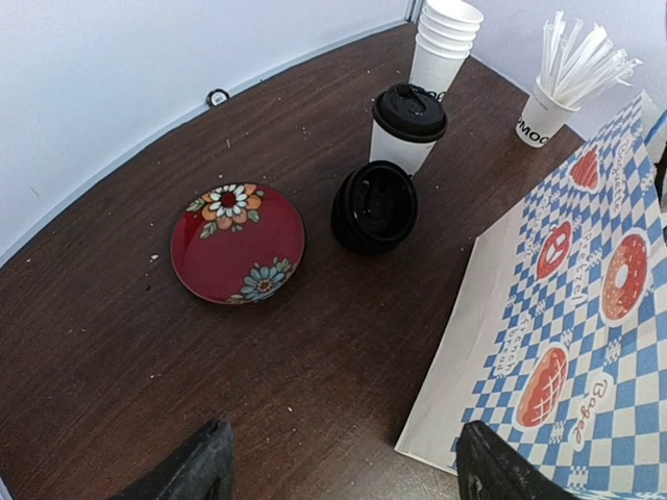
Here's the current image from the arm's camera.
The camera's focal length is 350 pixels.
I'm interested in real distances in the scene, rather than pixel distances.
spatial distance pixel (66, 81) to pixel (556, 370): 22.5 inches
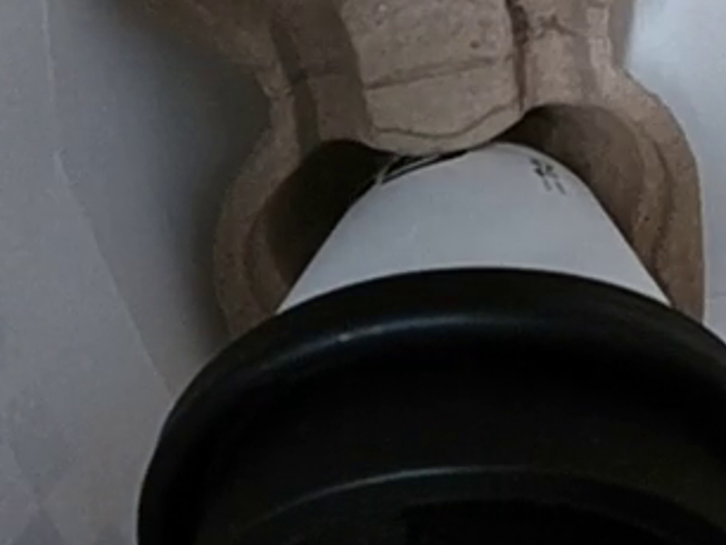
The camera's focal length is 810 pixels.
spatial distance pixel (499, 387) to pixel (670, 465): 0.7 inches
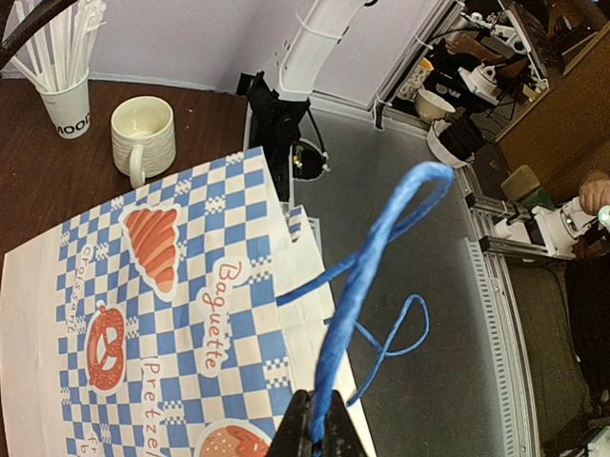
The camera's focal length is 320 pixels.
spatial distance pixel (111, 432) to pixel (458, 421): 19.3 inches
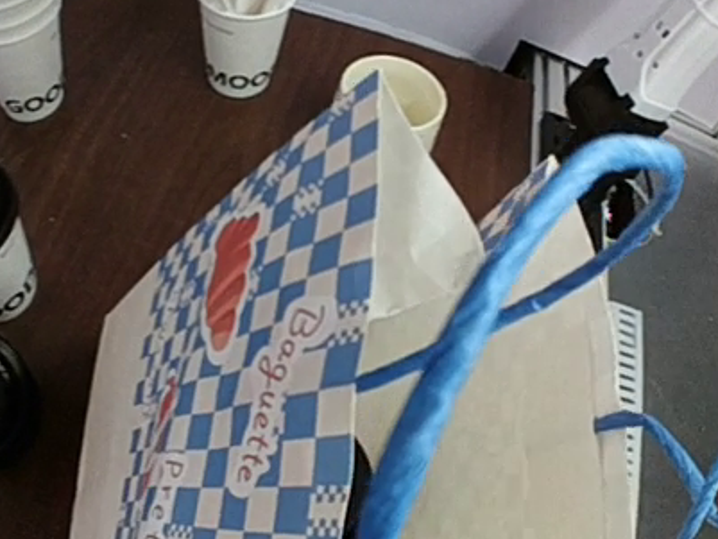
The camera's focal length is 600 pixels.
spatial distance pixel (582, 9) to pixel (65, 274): 24.6 inches
